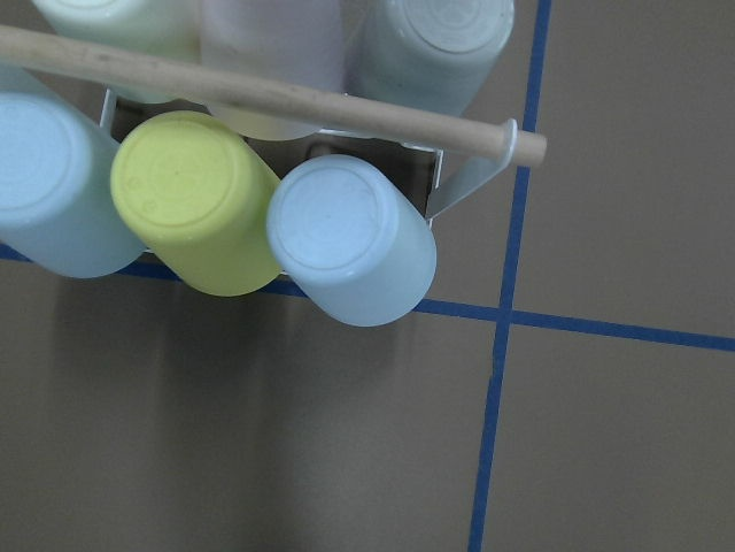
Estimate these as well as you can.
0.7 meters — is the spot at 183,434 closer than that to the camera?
Yes.
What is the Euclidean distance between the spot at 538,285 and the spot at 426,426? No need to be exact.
Approximately 0.13 meters.
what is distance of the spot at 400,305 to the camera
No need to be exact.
Approximately 0.27 meters.
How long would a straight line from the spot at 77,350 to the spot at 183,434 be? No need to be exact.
Approximately 0.09 meters.
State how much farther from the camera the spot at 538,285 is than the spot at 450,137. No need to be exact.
Approximately 0.18 meters.
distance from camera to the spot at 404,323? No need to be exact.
Approximately 0.38 meters.
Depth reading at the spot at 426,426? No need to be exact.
Approximately 0.38 meters.
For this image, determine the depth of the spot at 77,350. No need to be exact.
Approximately 0.36 meters.
